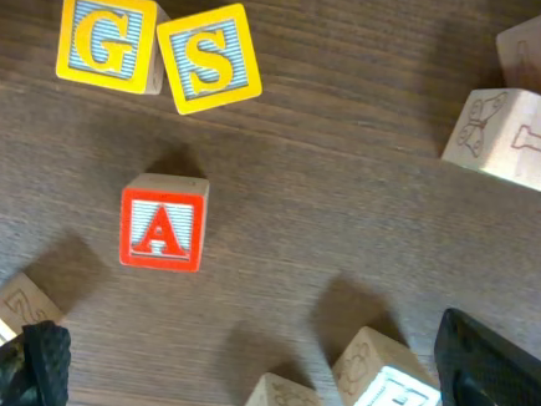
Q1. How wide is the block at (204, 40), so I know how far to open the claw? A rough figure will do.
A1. 3 centimetres

